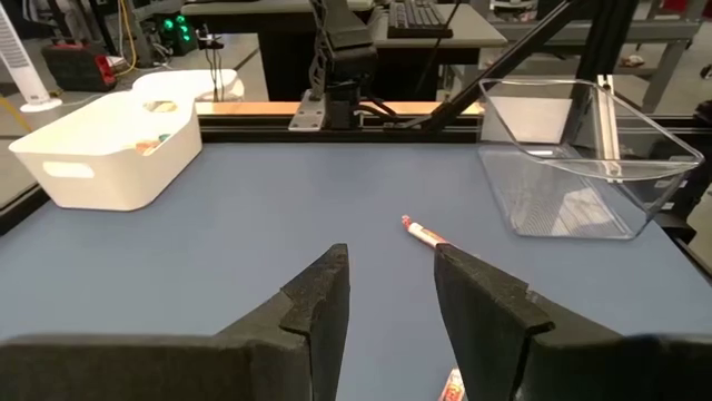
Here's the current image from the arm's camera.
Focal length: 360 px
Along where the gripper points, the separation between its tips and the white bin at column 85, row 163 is 282 millimeters.
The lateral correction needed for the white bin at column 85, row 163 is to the left.
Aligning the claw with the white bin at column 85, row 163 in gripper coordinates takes 309 millimeters to the left and 35 millimeters down.
